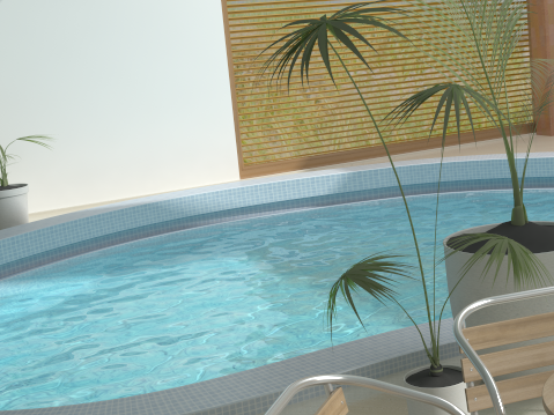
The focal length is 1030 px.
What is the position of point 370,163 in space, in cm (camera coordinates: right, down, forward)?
(106, -50, 1154)

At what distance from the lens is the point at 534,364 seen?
317 cm

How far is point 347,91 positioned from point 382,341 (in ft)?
44.8

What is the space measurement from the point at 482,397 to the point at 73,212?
23.2 ft

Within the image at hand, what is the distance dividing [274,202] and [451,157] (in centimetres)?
197

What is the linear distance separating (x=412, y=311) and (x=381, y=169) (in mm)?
4143

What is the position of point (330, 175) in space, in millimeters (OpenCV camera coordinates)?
(547, -331, 10504)

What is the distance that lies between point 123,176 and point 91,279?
2297mm

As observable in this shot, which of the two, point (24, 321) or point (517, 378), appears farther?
point (24, 321)

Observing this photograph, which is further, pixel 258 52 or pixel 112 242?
pixel 258 52

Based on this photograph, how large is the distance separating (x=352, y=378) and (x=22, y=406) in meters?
3.37

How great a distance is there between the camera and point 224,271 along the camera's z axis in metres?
8.26

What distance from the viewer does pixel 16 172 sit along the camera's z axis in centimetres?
1016

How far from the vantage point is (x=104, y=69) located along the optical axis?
1037 cm

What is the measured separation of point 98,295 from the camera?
7911 mm

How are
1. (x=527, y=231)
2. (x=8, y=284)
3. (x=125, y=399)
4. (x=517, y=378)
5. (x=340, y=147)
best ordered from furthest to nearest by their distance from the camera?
(x=340, y=147), (x=8, y=284), (x=125, y=399), (x=527, y=231), (x=517, y=378)

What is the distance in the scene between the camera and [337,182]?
10534 mm

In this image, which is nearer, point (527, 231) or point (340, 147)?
point (527, 231)

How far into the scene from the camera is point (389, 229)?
9170 millimetres

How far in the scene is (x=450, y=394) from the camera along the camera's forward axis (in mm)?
3623

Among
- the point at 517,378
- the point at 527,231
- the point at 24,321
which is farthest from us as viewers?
the point at 24,321

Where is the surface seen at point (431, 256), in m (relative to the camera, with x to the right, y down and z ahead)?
(1.22, 0.38, 8.01)

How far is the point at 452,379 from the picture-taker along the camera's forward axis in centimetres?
369
